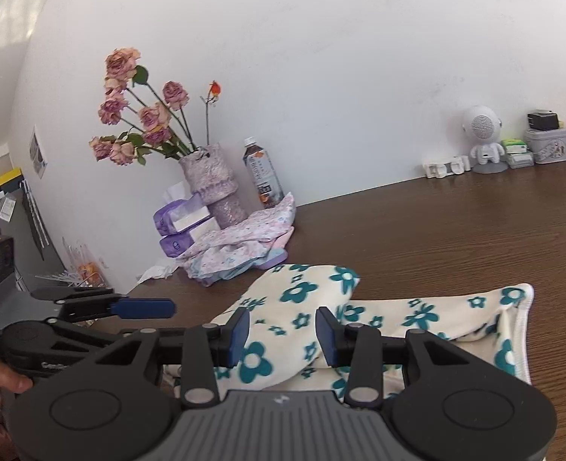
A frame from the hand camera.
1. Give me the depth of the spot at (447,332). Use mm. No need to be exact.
165mm
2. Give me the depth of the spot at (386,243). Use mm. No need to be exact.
370mm
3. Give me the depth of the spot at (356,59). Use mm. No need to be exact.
536mm
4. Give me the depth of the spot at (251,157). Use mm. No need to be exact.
683mm
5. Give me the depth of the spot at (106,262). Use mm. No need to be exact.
1562mm
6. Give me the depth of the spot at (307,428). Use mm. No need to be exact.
42mm
